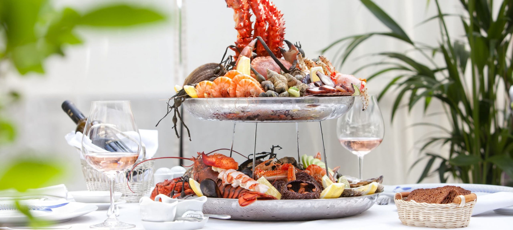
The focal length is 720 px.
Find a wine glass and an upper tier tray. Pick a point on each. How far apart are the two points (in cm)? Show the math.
Wine glass: pixel (361, 128), depth ≈ 181.2 cm
Upper tier tray: pixel (269, 108), depth ≈ 146.6 cm
Gap in the image plane ≈ 24.4 cm
Depth gap = 181.2 - 146.6 = 34.6 cm
Distance = √(gap in the image plane² + depth gap²) = √(24.4² + 34.6²) = 42.3 cm
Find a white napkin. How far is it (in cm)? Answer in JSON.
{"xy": [144, 138], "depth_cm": 194.0}
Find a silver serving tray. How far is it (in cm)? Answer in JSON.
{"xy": [291, 208], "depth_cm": 142.7}
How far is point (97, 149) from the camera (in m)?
1.389
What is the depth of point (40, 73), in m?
0.625
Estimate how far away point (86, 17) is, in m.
0.625
